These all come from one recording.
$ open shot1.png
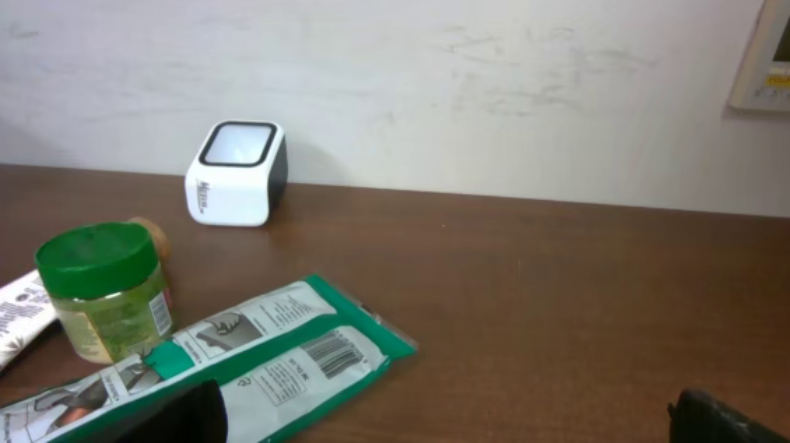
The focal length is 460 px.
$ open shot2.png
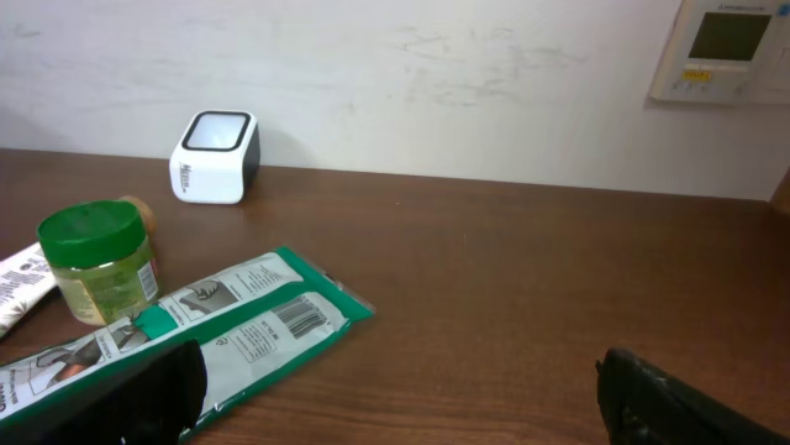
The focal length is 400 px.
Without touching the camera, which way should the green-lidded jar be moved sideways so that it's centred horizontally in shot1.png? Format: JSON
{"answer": "right"}
